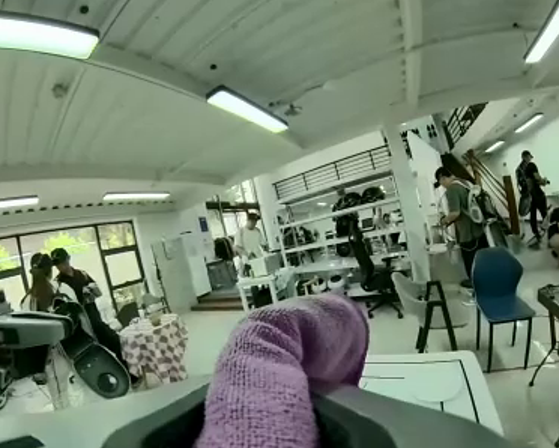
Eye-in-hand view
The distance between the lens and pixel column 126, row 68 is 136 cm.
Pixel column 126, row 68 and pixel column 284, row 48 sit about 144 cm from each other.
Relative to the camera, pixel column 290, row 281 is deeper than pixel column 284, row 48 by 171 cm.
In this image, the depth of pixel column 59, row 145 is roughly 201 cm.
